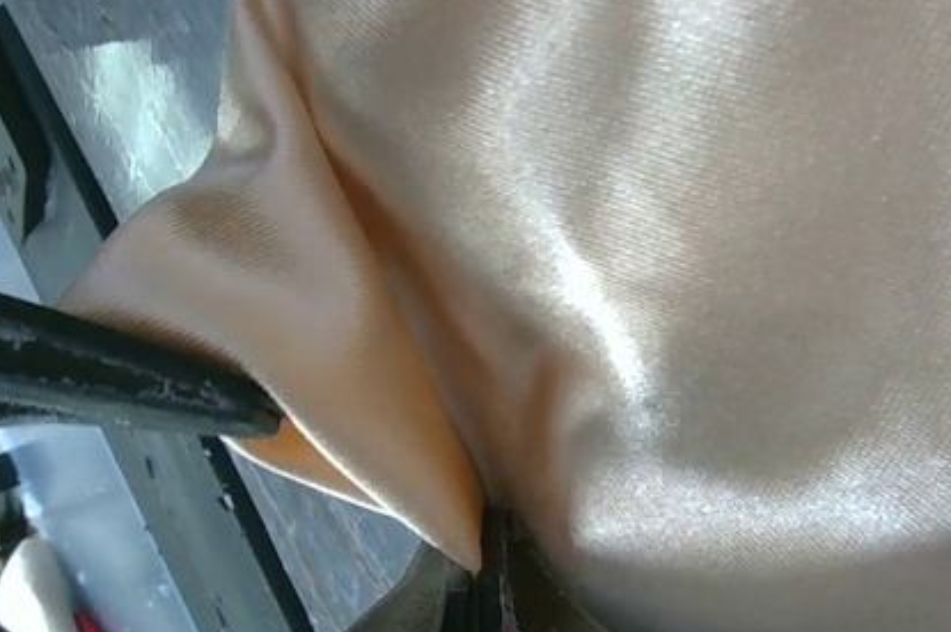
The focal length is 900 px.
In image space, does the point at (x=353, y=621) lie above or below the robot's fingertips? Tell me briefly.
In the photo, the point at (x=353, y=621) is below the robot's fingertips.
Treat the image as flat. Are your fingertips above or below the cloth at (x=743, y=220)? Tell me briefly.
In the image, the fingertips are below the cloth at (x=743, y=220).
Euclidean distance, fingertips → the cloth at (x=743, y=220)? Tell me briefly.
About 7.5 centimetres.
